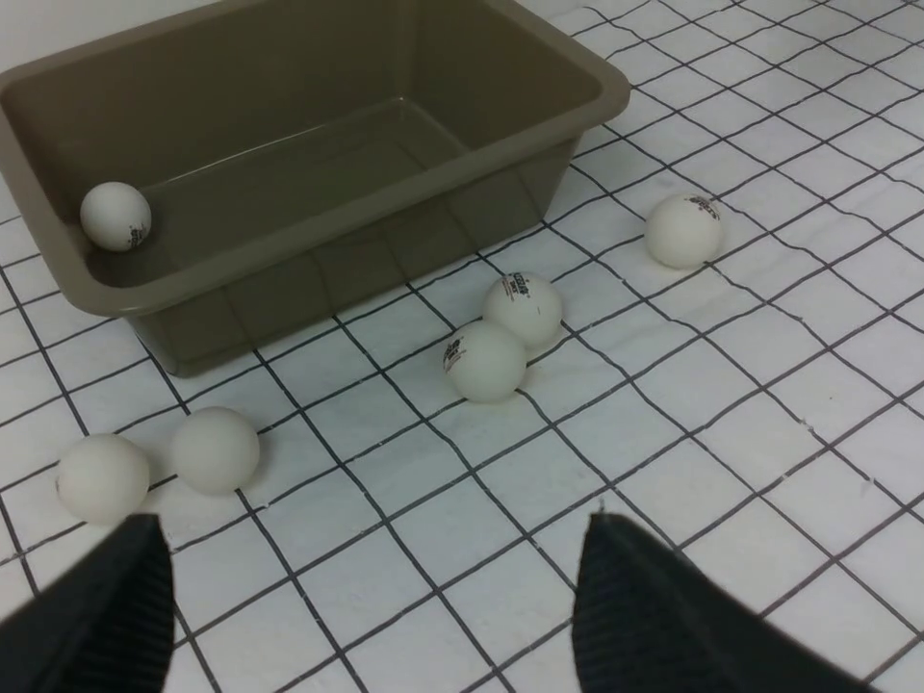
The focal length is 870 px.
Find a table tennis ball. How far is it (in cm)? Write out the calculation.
Position in the image: (114, 215)
Edge pixels: (80, 217), (151, 217)
Size in the image = 151 - 80 = 71 px
True size ~ 4.0 cm
Depth = focal length * true size / size in the image = 870 * 4.0 / 71 = 49.0 cm
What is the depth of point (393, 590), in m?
0.364
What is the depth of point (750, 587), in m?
0.357
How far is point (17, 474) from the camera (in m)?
0.416
